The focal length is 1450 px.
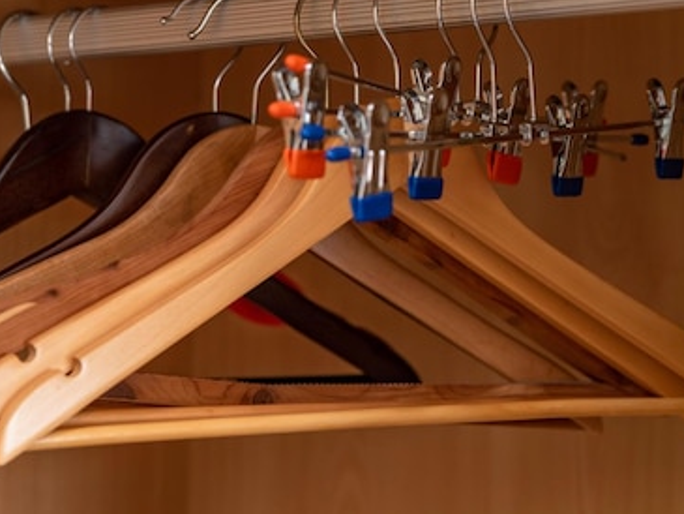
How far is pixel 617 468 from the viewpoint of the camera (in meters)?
1.48

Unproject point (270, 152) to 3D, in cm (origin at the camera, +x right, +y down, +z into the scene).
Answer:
(-5, -7, 101)

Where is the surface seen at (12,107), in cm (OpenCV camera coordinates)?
(-34, -15, 147)

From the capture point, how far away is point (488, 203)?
1050 mm

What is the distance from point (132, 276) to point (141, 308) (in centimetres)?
4

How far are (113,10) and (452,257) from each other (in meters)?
0.38

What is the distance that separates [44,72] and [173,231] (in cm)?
51

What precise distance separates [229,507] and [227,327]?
0.21 metres

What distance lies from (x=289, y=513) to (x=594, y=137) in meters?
0.74

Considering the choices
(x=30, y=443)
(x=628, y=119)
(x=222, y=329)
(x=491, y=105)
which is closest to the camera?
(x=30, y=443)

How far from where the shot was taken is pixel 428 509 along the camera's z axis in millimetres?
1593

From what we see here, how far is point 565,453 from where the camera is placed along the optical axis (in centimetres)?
151

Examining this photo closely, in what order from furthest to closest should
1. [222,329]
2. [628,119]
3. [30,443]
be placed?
[222,329]
[628,119]
[30,443]

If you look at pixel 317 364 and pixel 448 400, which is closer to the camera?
pixel 448 400

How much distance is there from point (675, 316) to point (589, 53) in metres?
0.28

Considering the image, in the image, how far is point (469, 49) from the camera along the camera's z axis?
5.08ft

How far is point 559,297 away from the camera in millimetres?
1089

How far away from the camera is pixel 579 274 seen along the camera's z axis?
1.08 meters

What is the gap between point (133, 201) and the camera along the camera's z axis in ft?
3.52

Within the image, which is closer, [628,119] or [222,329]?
[628,119]

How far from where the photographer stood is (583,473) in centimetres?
150

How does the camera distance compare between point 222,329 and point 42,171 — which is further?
point 222,329

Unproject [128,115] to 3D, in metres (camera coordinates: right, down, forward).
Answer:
(-0.24, -0.16, 1.61)
